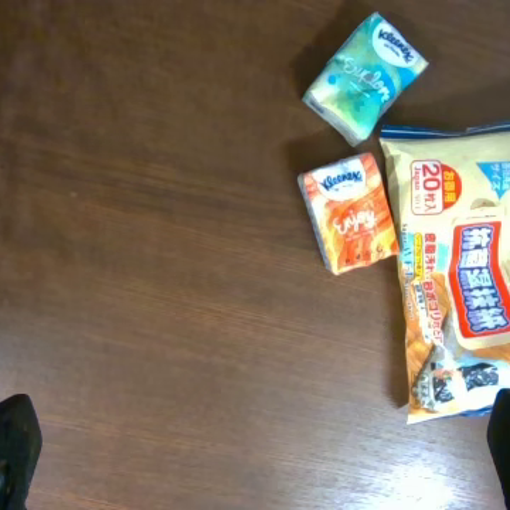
Operator: The orange pack at x=343, y=191, relative to the gripper: left side or right side?
Robot: Right.
Operator: Would the orange pack at x=343, y=191 remain out ahead of the end effector after it moves 40 cm forward? Yes or no?
Robot: No.
Operator: If I wanted my jaws lined up with the packet at x=374, y=65, how far would I slide sideways?
Robot: Right by 7.1 cm.
Operator: vertical distance from gripper axis to the packet at x=374, y=65 (gripper frame)?
Robot: Up by 5.1 cm.
Operator: By how much should the gripper move forward to bring its tips level with the packet at x=374, y=65?
Robot: 26.2 cm.
